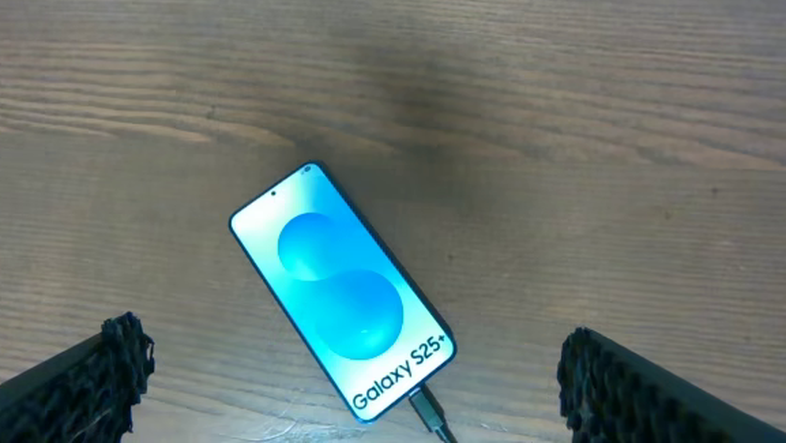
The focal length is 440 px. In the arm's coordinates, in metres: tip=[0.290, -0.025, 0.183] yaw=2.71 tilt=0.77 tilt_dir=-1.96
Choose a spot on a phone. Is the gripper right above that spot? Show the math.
Phone: pixel (372, 329)
Spot straight below the gripper: (360, 347)
Gap right in the picture ≈ 0.007 m
Gap up in the picture ≈ 0.011 m
Picture right, in the arm's axes = (cos(yaw), sin(yaw)) = (cos(2.71), sin(2.71)) = (-0.908, 0.418)
Picture up, in the arm's axes = (-sin(yaw), cos(yaw)) = (-0.418, -0.908)
Move = gap right × picture right + gap up × picture up = 0.007 × (-0.908, 0.418) + 0.011 × (-0.418, -0.908) = (-0.011, -0.007) m
Goal = tip + move = (0.290, -0.025) + (-0.011, -0.007) = (0.279, -0.032) m
Distance to move = √((-0.011)² + (-0.007)²) = 0.013 m
Lined up (within 0.02 m)? 0.013 < 0.02, so yes
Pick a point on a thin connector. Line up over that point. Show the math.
Thin connector: pixel (424, 402)
Spot straight below the gripper: (360, 347)
Gap right in the picture ≈ 0.037 m
Gap up in the picture ≈ -0.031 m
Picture right, in the arm's axes = (cos(yaw), sin(yaw)) = (cos(2.71), sin(2.71)) = (-0.908, 0.418)
Picture up, in the arm's axes = (-sin(yaw), cos(yaw)) = (-0.418, -0.908)
Move = gap right × picture right + gap up × picture up = 0.037 × (-0.908, 0.418) + (-0.031) × (-0.418, -0.908) = (-0.021, 0.044) m
Goal = tip + move = (0.290, -0.025) + (-0.021, 0.044) = (0.269, 0.019) m
Distance to move = √((-0.021)² + 0.044²) = 0.049 m
Lined up already (within 0.02 m)? 0.049 ≥ 0.02, so no
